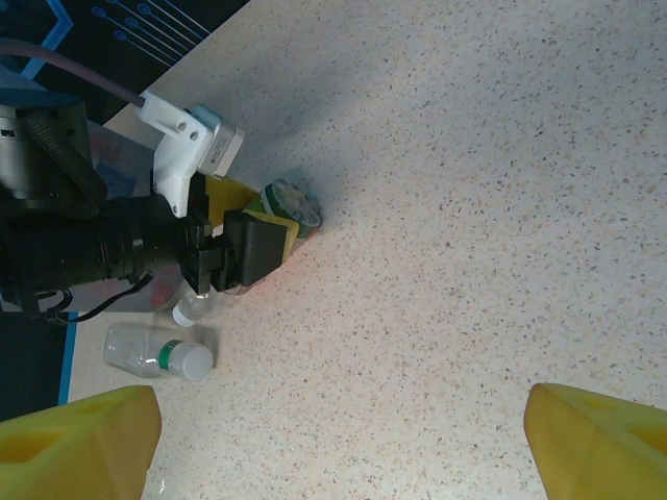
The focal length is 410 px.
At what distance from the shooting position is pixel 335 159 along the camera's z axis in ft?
1.338

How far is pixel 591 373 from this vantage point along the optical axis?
24.3cm

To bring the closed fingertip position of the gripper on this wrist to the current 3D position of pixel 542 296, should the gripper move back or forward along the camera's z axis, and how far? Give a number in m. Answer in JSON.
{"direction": "forward", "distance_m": 0.175}

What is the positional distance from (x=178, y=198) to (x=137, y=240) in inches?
1.61

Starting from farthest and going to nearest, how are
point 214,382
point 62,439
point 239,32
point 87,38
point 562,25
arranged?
point 87,38 > point 239,32 > point 214,382 > point 562,25 > point 62,439

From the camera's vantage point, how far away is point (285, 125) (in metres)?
0.467

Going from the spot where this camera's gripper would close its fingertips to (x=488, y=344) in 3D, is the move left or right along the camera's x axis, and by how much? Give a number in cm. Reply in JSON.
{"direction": "right", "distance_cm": 10.6}

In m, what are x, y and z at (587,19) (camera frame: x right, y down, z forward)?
(0.176, -0.164, 0.282)

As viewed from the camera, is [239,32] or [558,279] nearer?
[558,279]

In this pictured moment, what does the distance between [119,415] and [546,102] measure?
1.046ft

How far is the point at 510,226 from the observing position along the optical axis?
11.39 inches

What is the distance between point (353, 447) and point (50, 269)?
25.7 cm

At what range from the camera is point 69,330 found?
2.504 feet

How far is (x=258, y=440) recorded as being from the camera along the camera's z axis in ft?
1.320

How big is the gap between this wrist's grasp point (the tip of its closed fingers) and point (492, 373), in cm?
21.9

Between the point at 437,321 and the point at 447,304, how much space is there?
0.050ft

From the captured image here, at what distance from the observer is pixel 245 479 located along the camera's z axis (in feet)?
1.323

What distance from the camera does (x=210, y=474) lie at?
17.23 inches

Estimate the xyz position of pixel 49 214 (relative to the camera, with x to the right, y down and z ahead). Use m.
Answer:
(-0.176, -0.025, 0.248)

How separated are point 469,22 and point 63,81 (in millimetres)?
715

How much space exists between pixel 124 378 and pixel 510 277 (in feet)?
1.819

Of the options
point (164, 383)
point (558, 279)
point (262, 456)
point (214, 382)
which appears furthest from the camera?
point (164, 383)

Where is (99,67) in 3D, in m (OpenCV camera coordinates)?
(-0.401, -0.319, 0.688)

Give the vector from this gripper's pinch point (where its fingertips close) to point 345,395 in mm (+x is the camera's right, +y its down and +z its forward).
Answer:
(8, 86, 256)

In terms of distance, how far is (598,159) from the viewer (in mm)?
262

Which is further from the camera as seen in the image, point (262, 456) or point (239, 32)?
point (239, 32)

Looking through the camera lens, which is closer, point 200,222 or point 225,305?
point 200,222
